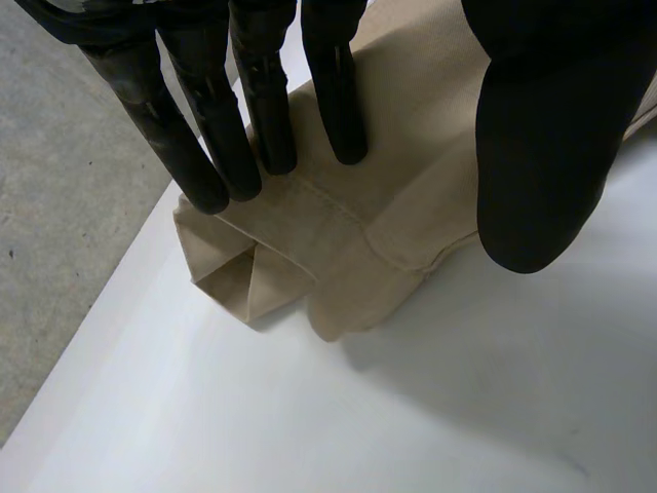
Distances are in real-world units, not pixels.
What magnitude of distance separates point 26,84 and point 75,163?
9.1 centimetres

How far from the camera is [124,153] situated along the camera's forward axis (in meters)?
0.503

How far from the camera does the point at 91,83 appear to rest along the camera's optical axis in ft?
1.540

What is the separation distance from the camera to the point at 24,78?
1.410 feet

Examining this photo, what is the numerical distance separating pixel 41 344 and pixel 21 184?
0.608 ft

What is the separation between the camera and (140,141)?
0.511m

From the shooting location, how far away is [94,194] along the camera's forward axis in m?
0.488

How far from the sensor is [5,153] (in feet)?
1.396

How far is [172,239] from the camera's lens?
411 millimetres

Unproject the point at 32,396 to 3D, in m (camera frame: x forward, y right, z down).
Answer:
(0.464, -0.346, 0.171)

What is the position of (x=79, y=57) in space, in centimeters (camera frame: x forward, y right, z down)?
(45.9, -28.7, -22.2)

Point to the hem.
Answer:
(339, 258)

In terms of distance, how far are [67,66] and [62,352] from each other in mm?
333

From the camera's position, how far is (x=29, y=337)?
459 millimetres

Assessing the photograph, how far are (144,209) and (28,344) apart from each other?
0.672ft
